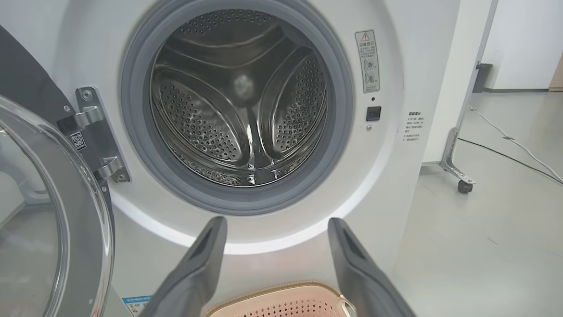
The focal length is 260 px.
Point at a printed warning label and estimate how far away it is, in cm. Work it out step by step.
Location: (366, 43)
Edges: (364, 31), (373, 91)
Size in pixels = √((373 − 364)² + (91 − 31)²) = 61 px
Physical size ≈ 7.7 cm
Distance from the camera = focal length × physical size / size in pixels = 260 × 7.7 / 61 = 32.8 cm
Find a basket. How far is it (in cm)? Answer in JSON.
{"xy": [308, 302], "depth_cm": 50.8}
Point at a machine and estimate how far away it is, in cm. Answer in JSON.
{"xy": [239, 110], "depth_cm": 69.7}
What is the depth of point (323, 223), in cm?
46.1
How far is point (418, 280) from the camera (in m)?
0.665
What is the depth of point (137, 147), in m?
0.361
